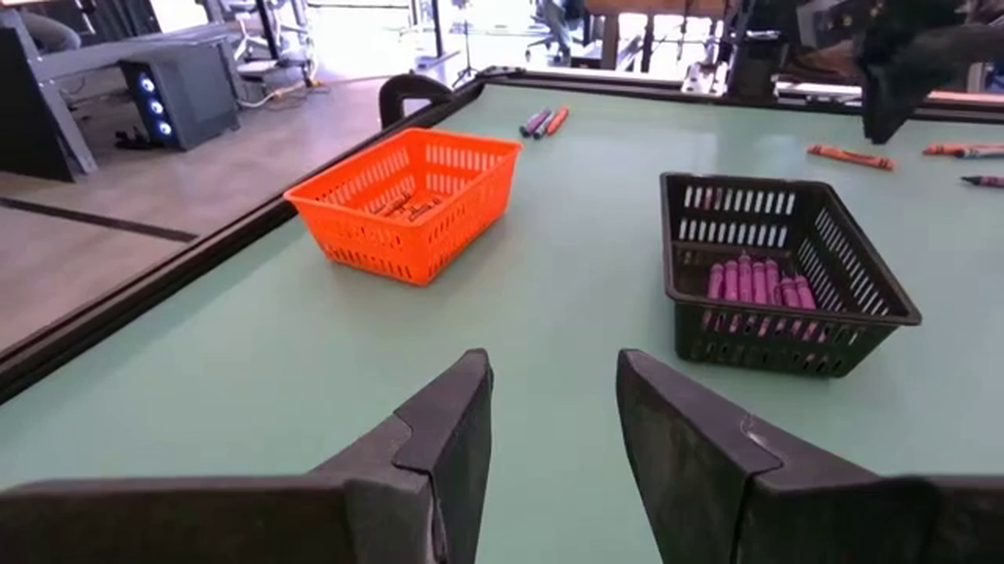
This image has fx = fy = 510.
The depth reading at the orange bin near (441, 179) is 0.462 meters.
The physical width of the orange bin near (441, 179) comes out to 0.170 meters.
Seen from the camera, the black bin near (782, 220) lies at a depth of 0.372 meters.
